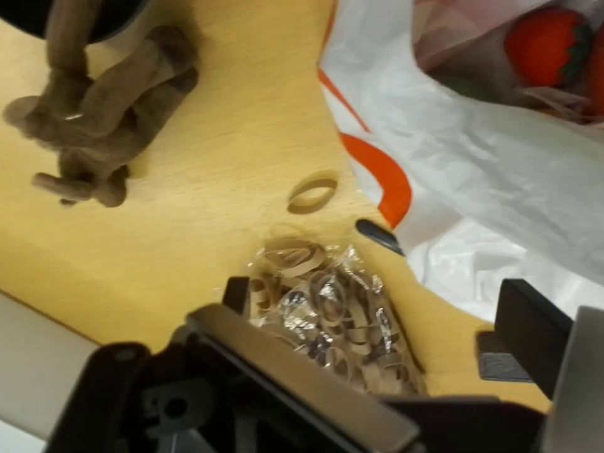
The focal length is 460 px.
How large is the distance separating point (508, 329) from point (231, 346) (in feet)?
0.332

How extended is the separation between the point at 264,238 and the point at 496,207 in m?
0.324

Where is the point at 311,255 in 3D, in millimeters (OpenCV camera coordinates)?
(10, 30, 476)

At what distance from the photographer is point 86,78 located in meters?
0.318

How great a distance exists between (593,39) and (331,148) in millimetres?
198

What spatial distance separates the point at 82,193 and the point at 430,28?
1.016ft

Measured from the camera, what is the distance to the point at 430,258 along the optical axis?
0.983 ft

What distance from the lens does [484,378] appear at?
52.0 cm

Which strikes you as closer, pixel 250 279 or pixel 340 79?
pixel 340 79

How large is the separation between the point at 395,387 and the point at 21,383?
1.669 feet

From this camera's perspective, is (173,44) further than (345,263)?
No

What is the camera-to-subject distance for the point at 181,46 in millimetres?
331

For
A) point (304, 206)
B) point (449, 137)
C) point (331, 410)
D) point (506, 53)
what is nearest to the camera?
point (331, 410)

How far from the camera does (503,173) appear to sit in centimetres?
18.7

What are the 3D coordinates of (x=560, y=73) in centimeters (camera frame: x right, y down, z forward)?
(16.5, -9.8, 30.1)

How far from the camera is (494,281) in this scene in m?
0.304

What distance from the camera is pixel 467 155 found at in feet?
0.613

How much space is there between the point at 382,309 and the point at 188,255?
0.230m

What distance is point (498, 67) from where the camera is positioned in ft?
1.091

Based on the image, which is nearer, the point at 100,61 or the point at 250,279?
the point at 100,61

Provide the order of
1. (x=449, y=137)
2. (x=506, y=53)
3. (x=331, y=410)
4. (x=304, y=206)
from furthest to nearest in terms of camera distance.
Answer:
(x=304, y=206) → (x=506, y=53) → (x=449, y=137) → (x=331, y=410)

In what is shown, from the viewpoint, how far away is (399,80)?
18.4 cm

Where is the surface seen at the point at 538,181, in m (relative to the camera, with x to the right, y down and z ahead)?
(0.093, -0.018, 0.186)
